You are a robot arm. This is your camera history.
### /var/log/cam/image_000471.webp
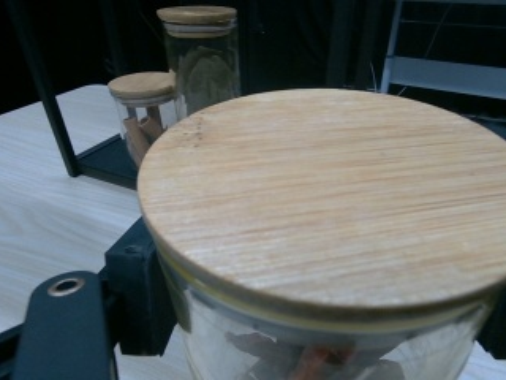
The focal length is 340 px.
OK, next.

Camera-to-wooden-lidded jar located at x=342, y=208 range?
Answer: 5.9 cm
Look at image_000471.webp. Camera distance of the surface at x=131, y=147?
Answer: 36.7 cm
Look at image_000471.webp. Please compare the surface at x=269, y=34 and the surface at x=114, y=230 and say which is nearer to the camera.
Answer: The surface at x=114, y=230
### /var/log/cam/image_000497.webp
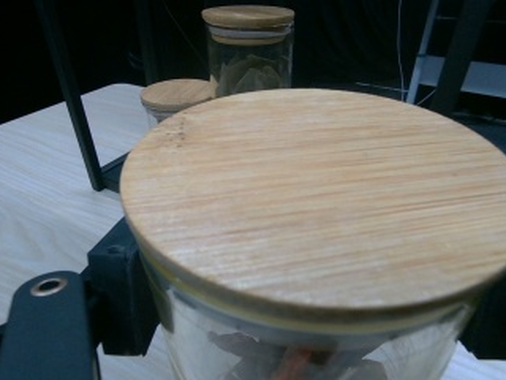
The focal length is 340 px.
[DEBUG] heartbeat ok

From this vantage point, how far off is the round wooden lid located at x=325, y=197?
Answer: 6.3 cm
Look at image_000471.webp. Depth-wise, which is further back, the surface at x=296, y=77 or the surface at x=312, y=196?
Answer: The surface at x=296, y=77
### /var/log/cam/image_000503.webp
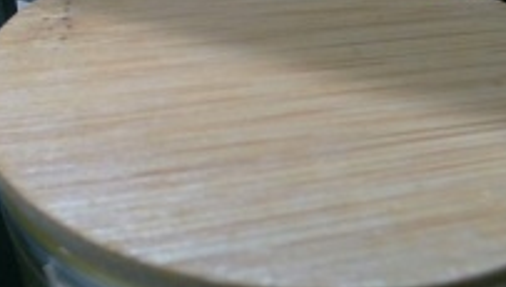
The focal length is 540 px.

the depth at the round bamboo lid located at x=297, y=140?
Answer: 6.0 cm
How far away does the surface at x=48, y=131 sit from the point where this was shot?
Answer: 5.8 cm
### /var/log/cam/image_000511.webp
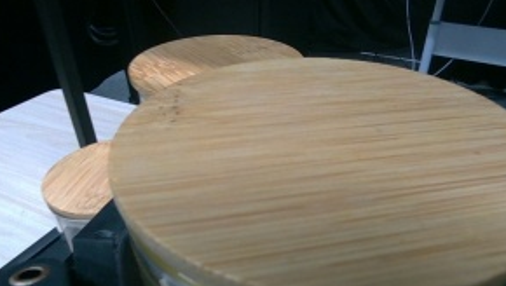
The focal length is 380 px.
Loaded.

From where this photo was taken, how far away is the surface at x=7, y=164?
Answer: 39.4 cm
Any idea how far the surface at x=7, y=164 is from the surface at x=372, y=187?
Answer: 43.0 cm
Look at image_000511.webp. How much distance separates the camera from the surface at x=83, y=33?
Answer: 151.5 cm
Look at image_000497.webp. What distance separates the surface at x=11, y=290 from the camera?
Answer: 26.2 cm
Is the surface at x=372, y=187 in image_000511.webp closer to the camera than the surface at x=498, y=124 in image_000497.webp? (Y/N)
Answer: Y
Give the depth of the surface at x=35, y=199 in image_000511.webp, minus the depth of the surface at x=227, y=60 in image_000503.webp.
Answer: 27.5 cm
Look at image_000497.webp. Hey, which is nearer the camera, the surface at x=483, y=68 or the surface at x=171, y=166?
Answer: The surface at x=171, y=166
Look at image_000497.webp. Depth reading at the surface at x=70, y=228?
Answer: 31.7 cm
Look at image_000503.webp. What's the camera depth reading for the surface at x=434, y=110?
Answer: 6.7 cm
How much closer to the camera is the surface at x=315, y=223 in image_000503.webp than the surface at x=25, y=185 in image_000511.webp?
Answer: 31.3 cm
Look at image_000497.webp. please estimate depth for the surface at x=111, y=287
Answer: 7.7 cm
